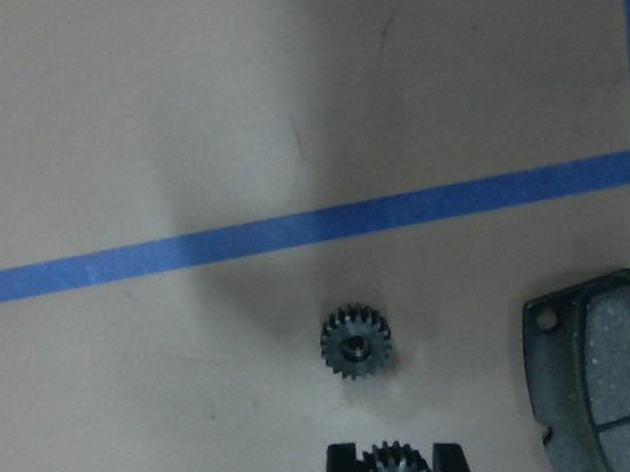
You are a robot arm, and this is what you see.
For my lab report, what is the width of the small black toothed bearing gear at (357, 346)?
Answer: Side to side, the width of the small black toothed bearing gear at (357, 346) is about 0.8 in.
